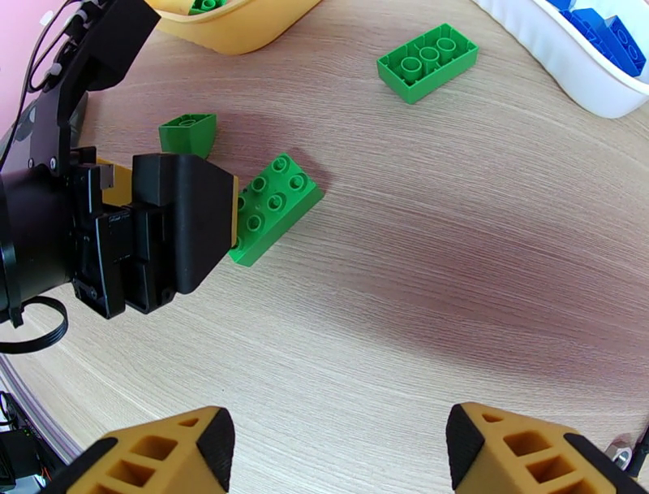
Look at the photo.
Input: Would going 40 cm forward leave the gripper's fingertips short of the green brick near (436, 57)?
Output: nope
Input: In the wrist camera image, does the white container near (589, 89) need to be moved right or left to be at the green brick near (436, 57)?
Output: left
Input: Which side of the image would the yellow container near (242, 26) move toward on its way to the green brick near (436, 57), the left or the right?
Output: right
